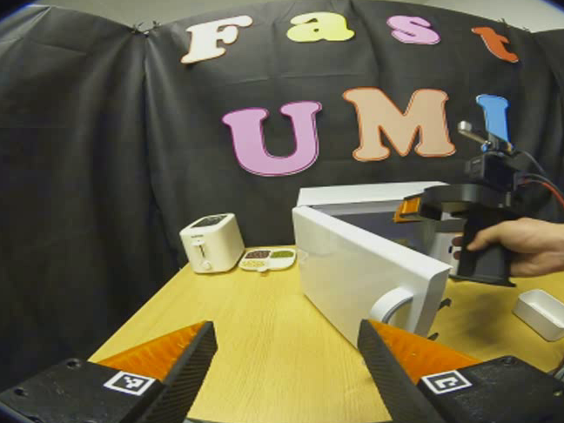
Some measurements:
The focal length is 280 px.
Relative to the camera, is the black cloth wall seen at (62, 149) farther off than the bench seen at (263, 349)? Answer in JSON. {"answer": true}
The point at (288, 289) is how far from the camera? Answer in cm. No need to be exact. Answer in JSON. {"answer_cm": 62}
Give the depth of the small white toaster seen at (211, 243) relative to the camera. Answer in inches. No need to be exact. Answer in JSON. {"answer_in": 27}
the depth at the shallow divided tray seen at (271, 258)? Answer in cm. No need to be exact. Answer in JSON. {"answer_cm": 80}
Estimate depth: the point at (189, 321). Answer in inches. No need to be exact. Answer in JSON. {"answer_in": 20}
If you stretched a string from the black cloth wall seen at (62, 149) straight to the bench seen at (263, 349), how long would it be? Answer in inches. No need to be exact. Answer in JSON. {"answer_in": 30}
